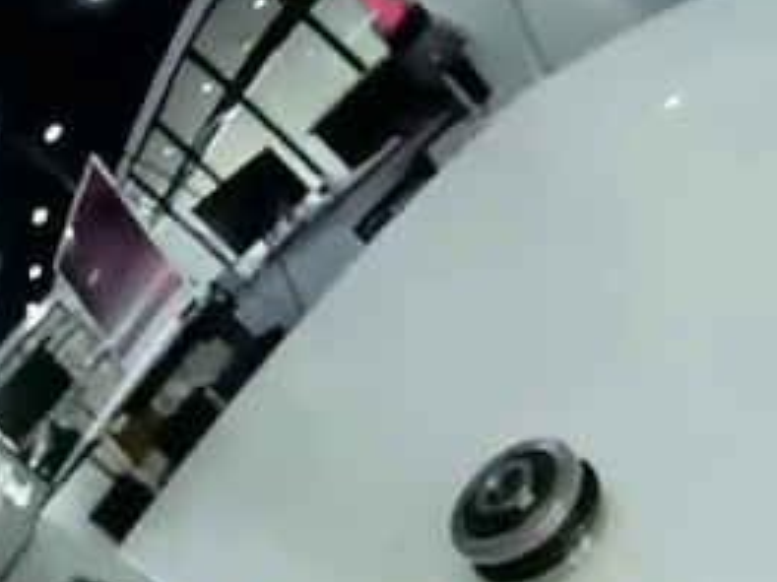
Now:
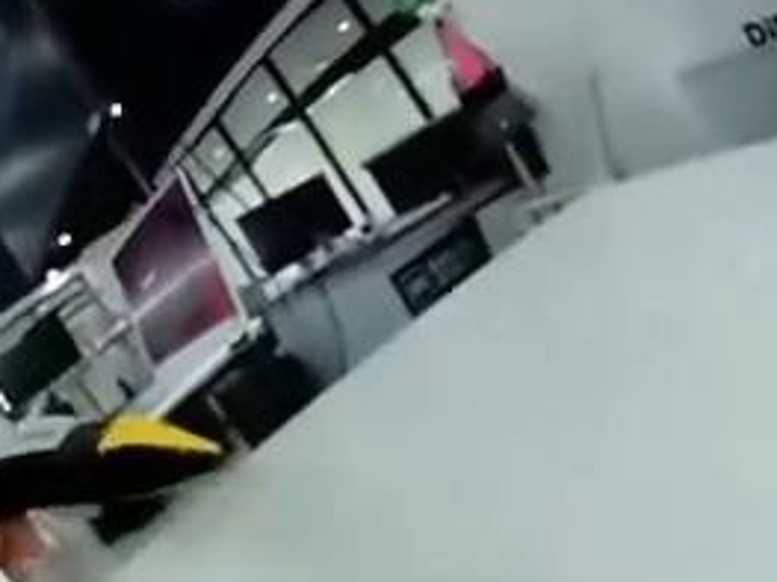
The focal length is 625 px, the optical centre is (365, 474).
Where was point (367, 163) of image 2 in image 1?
[313, 129]
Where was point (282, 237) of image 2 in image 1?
[245, 219]
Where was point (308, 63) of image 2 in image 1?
[233, 46]
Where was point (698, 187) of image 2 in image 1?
[623, 55]
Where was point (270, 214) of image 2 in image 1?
[228, 199]
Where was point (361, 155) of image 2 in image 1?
[306, 122]
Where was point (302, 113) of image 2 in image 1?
[241, 97]
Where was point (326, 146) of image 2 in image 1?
[269, 121]
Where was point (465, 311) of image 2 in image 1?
[411, 224]
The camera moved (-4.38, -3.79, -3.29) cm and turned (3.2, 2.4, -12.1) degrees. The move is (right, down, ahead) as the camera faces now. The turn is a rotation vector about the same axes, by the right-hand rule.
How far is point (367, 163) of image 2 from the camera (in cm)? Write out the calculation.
Same point in image 1: (313, 129)
Lens distortion: too large to triangulate
Estimated depth ≈ 347.3 cm
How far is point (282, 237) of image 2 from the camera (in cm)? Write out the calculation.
Same point in image 1: (245, 219)
Lens distortion: too large to triangulate
Estimated depth ≈ 264.7 cm
